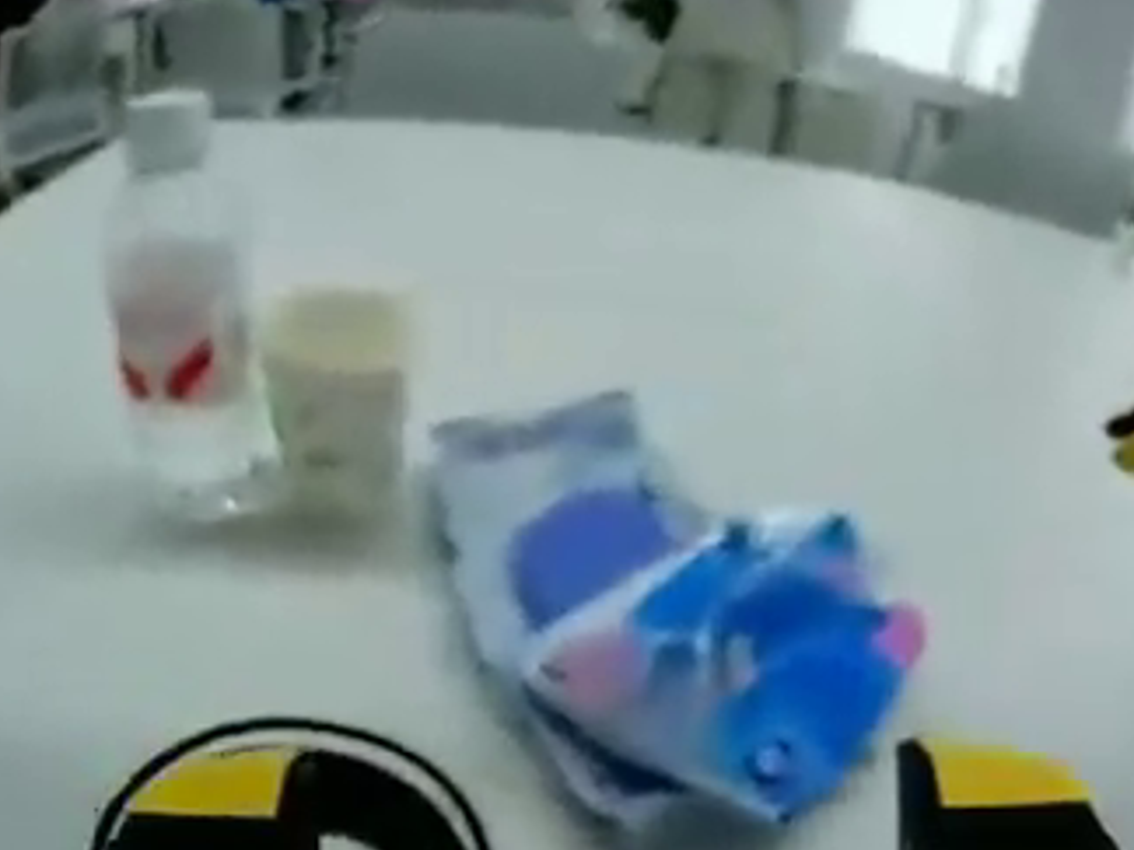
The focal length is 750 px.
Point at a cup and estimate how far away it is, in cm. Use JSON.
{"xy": [330, 344], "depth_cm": 27.9}
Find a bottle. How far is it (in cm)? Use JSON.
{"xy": [176, 267], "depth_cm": 23.2}
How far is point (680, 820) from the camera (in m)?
0.22
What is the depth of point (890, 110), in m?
2.93
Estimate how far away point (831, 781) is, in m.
0.20
